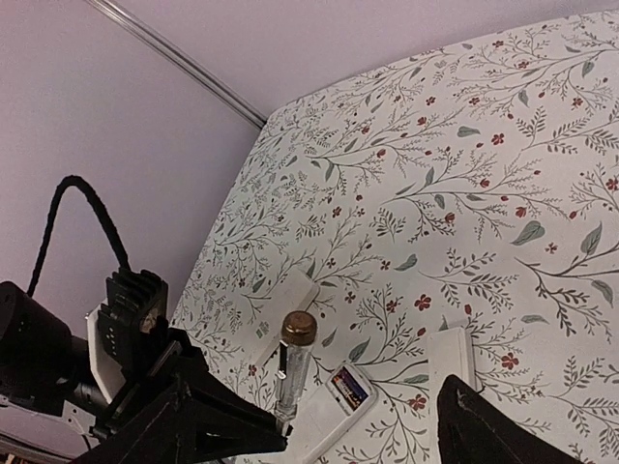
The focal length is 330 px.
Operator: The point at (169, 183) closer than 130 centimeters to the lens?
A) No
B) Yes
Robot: B
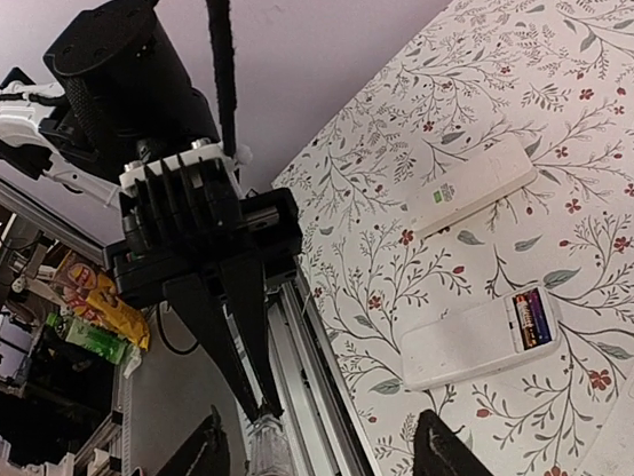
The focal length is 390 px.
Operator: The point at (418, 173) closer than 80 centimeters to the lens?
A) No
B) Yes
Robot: B
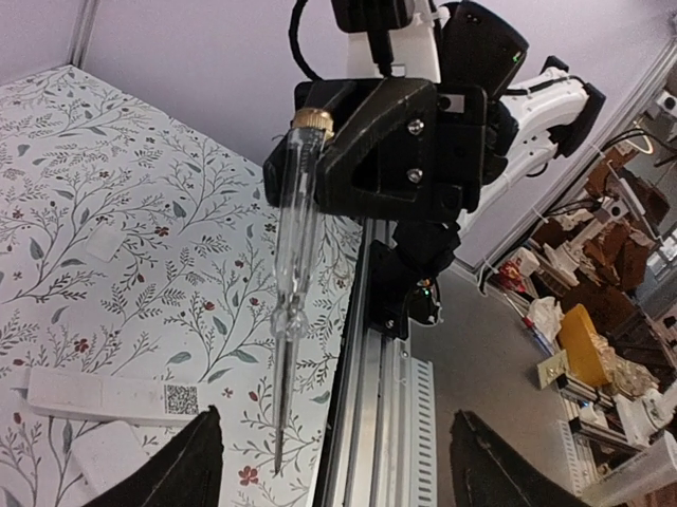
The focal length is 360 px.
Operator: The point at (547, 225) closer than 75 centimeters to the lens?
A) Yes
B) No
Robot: B
